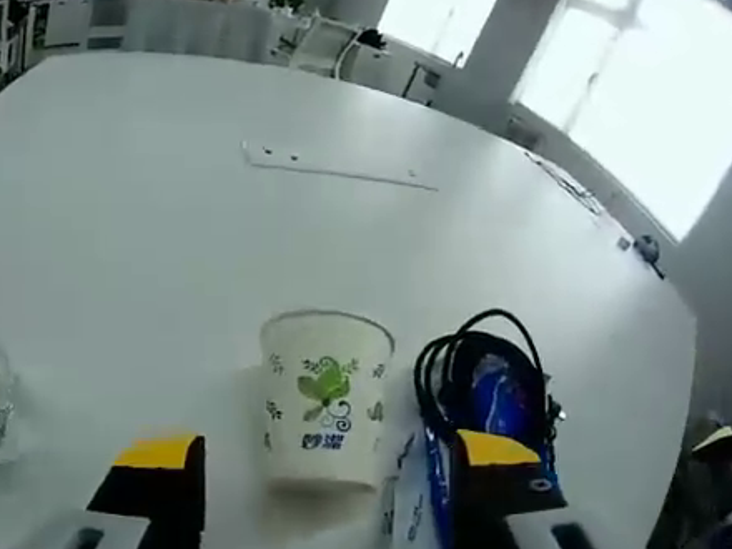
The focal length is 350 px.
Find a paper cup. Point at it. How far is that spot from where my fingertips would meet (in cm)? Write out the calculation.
Where the fingertips would meet: pixel (322, 419), depth ~ 12.4 cm
Paper cup: pixel (326, 358), depth ~ 15.4 cm
Ahead = object depth - fingertip depth = 15.4 - 12.4 = 3.0 cm
Right of the fingertips ~ 0.2 cm
Down from the fingertips ~ -1.8 cm
Straight-line distance = sqrt(ahead**2 + right**2 + down**2) = sqrt(3.0**2 + 0.2**2 + (-1.8)**2) = 3.5 cm
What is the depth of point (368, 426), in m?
0.142
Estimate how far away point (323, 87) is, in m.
0.770
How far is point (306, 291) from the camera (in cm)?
26.5
